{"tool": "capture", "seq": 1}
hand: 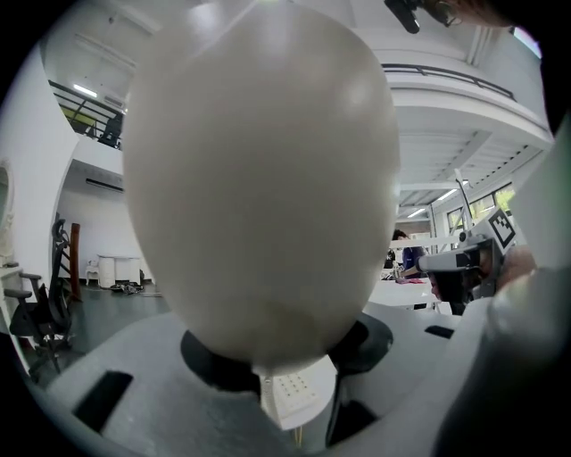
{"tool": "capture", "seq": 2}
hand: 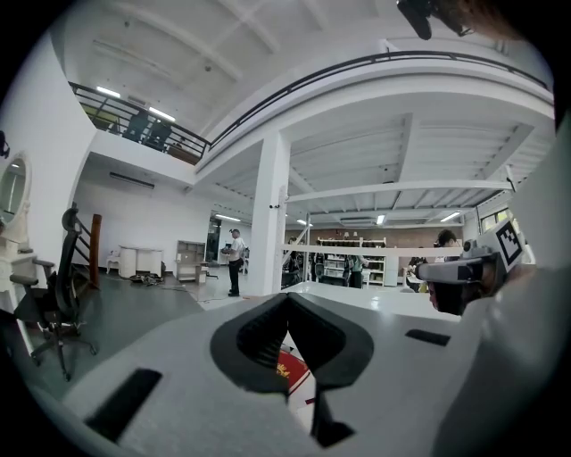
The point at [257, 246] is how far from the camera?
1.180 m
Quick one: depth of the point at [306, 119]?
1.126 m
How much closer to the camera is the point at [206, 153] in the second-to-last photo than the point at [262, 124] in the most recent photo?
1.459 m
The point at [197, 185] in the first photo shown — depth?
0.061 m
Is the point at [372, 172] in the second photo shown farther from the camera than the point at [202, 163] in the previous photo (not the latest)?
yes
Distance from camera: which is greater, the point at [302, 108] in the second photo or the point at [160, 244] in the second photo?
the point at [160, 244] in the second photo
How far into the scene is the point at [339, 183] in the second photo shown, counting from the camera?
2.944 m
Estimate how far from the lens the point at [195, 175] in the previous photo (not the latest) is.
0.060 m
